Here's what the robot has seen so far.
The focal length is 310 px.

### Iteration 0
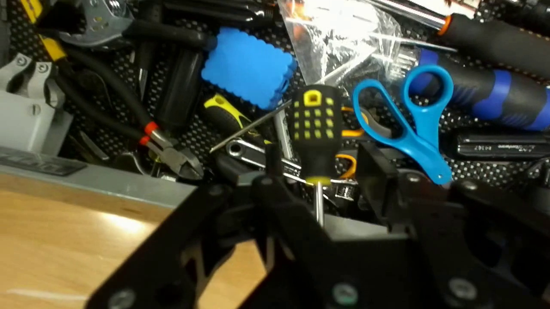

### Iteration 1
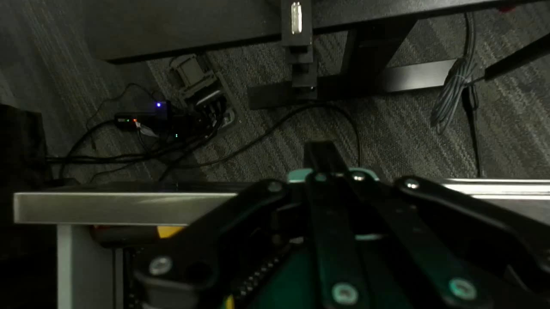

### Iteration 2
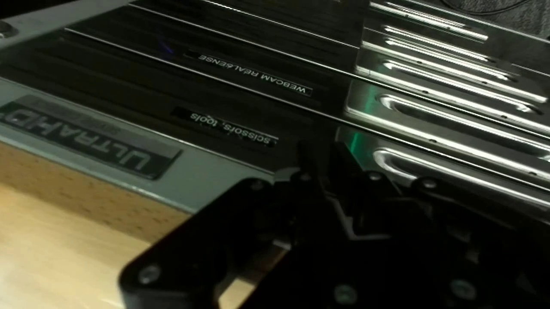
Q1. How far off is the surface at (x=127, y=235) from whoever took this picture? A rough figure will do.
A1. Roughly 0.15m.

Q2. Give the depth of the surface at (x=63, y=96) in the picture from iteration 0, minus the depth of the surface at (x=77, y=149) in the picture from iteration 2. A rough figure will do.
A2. 0.12m.

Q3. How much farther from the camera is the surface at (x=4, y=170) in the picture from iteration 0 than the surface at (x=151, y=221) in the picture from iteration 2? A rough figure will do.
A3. 0.06m.

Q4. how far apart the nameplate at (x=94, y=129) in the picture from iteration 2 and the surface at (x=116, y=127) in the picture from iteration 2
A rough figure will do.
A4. Roughly 0.01m.

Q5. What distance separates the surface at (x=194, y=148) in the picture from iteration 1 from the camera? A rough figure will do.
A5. Roughly 1.08m.

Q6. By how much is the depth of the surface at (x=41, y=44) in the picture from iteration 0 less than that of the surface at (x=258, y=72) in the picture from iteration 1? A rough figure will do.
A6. 0.78m.

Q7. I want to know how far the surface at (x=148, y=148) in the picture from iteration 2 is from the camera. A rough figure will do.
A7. Roughly 0.17m.

